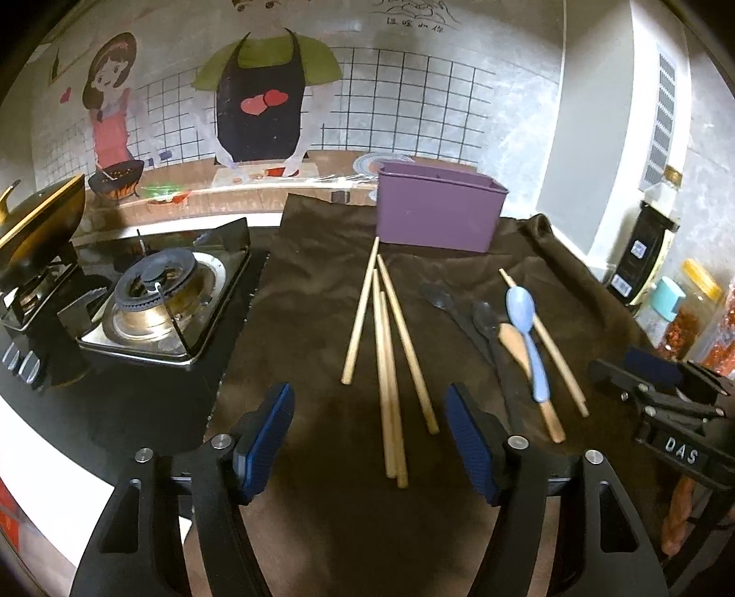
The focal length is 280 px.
est. distance the purple utensil box at column 438, row 211 to the dark brown cloth at column 321, row 505 (millimetres) = 358
distance from the surface at column 524, row 256 to the gas stove at column 152, row 312 (millimetres) = 509
depth of the dark brown cloth at column 321, row 505 (millimetres) = 143
the surface at column 364, row 352 → the surface at column 427, row 488 length (millimetres) = 127
camera depth of the gas stove at column 152, row 312 (millimetres) = 231
the surface at column 364, row 352-to-purple utensil box at column 438, row 211 depth gap (millimetres) = 116
